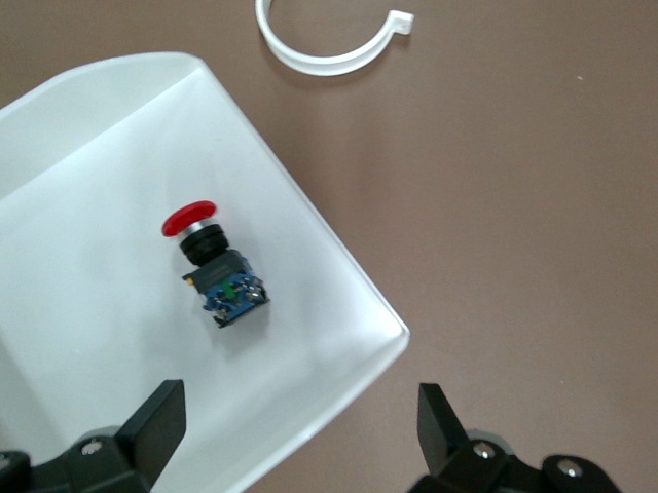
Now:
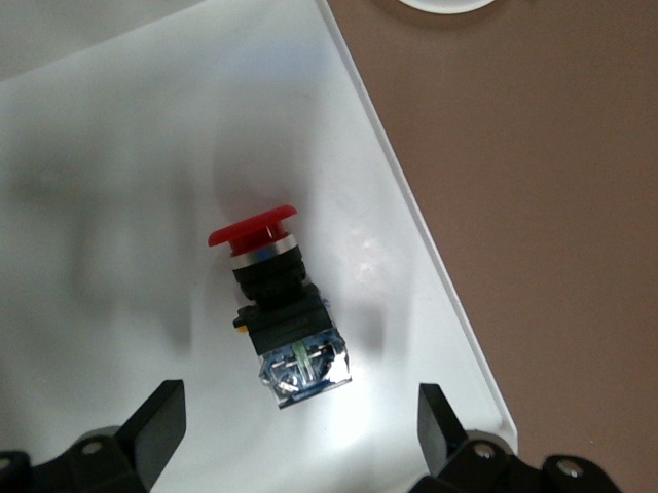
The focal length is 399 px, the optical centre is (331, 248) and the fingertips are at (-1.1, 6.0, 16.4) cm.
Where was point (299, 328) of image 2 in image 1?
[222, 272]
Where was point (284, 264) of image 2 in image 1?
[207, 233]
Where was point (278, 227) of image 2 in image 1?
[201, 213]
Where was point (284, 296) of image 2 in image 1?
[211, 253]
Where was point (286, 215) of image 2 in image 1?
[205, 204]
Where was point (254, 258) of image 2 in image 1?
[187, 232]
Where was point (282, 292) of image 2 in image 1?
[208, 251]
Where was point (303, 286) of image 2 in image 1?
[227, 249]
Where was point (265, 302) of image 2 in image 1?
[200, 260]
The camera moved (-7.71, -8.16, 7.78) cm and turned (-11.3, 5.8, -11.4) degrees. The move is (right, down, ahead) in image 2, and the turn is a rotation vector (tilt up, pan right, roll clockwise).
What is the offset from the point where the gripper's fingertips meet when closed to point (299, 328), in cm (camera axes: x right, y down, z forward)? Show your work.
Same point in image 1: (222, 272)
Lens distortion: small
Without the rotation = (222, 272) rotated by (11.3, -5.8, 11.4) degrees = (181, 165)
Disparity in y = 165 - 328 = -163 px
Pixels from centre = 165 - 248 = -83 px
Depth = (focal length * move down - pixels from centre * move ahead) / disparity = (399 * (-8.16) - (-83) * 7.78) / (-163) = (-3255.84 - (-645.74)) / (-163) = -2610.1 / (-163) = 16.0 cm
Right of the camera = (x - centre x) * depth / focal length = (299 - 331) * 16.0 / 399 = -1.3 cm
Down from the camera = (y - centre y) * depth / focal length = (328 - 248) * 16.0 / 399 = 3.2 cm
From the fingertips = (right, down, depth) - fingertips = (-1.3, 3.2, 16.0) - (-1.1, 6.0, 16.4) = (-0.2, -2.8, -0.4) cm
Between the fingers? no
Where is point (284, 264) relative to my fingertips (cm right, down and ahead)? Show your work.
Same point in image 1: (207, 233)
Lens distortion: small
Without the rotation = (207, 233) rotated by (11.3, -5.8, 11.4) degrees = (170, 120)
Disparity in y = 120 - 264 = -144 px
Pixels from centre = 120 - 248 = -128 px
Depth = (focal length * move down - pixels from centre * move ahead) / disparity = (399 * (-8.16) - (-128) * 7.78) / (-144) = (-3255.84 - (-995.84)) / (-144) = -2260 / (-144) = 15.7 cm
Right of the camera = (x - centre x) * depth / focal length = (284 - 331) * 15.7 / 399 = -1.8 cm
Down from the camera = (y - centre y) * depth / focal length = (264 - 248) * 15.7 / 399 = 0.6 cm
From the fingertips = (right, down, depth) - fingertips = (-1.8, 0.6, 15.7) - (-1.1, 6.0, 16.4) = (-0.7, -5.4, -0.7) cm
Between the fingers? no
